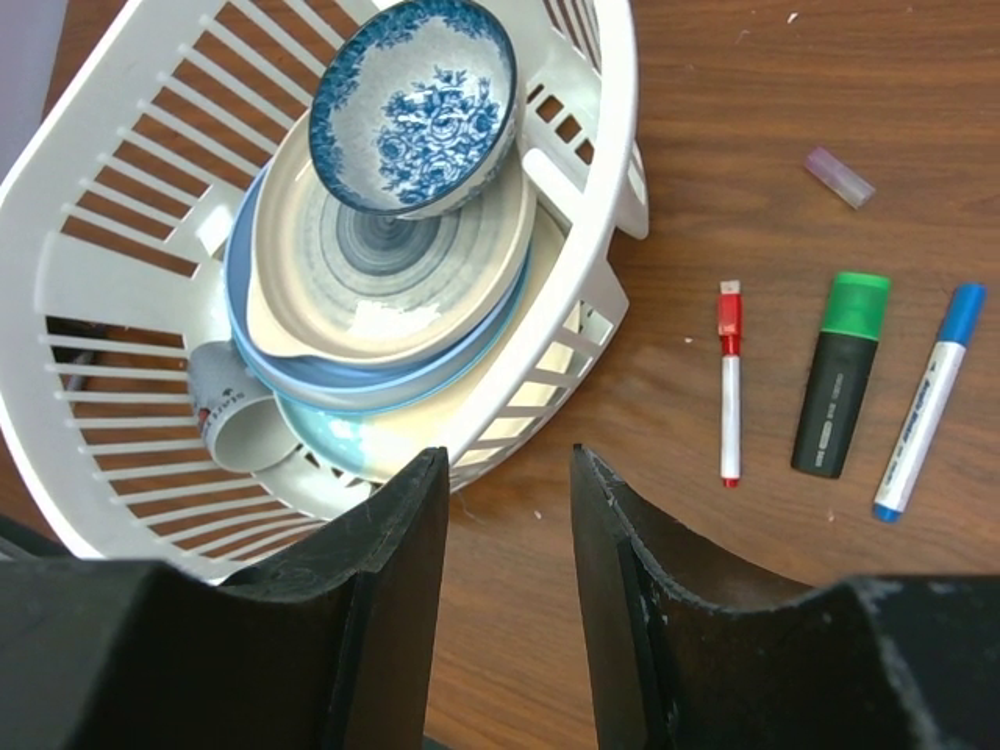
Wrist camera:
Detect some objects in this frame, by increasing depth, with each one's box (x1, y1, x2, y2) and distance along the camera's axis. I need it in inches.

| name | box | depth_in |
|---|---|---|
| blue white marker | [873, 284, 986, 522] | 11.6 |
| green black highlighter | [791, 272, 891, 478] | 12.1 |
| pink translucent plastic cap | [805, 147, 875, 209] | 13.0 |
| red marker | [719, 281, 742, 488] | 13.2 |
| blue plate | [223, 172, 528, 414] | 13.8 |
| blue floral bowl | [309, 0, 517, 219] | 14.0 |
| white ceramic plate | [278, 211, 572, 481] | 14.5 |
| white ceramic plate | [247, 117, 536, 367] | 14.9 |
| white mug | [188, 341, 298, 472] | 16.3 |
| white plastic basket | [0, 0, 648, 580] | 17.3 |

